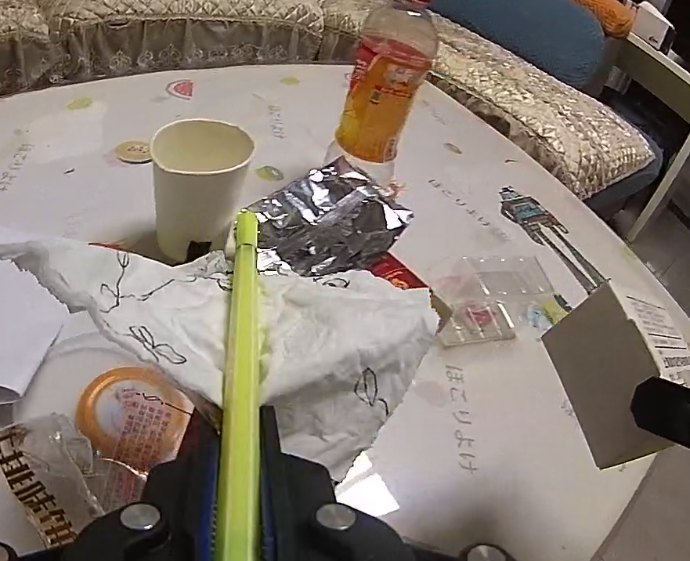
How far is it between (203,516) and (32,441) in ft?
0.340

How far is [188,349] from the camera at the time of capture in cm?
11.6

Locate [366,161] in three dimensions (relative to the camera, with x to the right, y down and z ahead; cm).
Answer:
(2.2, -10.6, 42.6)

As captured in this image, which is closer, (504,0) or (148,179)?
(148,179)

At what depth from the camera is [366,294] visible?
0.147 m

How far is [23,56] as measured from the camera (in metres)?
0.806

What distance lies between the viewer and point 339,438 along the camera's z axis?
0.131m

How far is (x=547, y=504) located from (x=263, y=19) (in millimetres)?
1254

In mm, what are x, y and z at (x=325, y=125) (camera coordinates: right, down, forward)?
(-18, -185, 561)

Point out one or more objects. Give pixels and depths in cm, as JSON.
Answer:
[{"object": "paper cup", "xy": [200, 183], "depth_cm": 27.7}, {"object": "sofa", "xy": [81, 18], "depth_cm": 85.7}, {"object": "crumpled white tissue", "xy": [314, 325], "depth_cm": 13.3}, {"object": "yellow-green pen", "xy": [243, 372], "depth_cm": 11.2}]

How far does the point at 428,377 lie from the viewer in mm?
334

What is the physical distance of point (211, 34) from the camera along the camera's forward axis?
108.7 cm

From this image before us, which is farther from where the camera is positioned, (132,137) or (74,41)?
(74,41)

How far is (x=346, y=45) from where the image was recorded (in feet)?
4.130

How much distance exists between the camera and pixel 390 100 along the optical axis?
38.7 cm

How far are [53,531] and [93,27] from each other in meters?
1.104

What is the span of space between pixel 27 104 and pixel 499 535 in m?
0.604

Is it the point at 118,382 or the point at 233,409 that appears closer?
the point at 233,409
